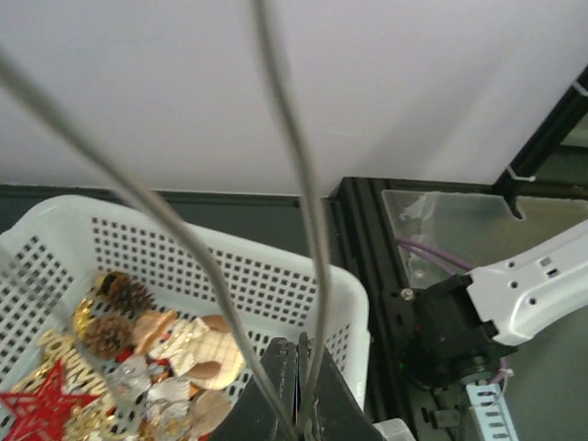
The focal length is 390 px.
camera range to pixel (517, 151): 636 mm
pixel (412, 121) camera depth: 569 mm
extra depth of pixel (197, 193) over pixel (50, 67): 153 mm
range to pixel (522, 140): 618 mm
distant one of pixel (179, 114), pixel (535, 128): pixel (535, 128)
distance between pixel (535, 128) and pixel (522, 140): 26 mm
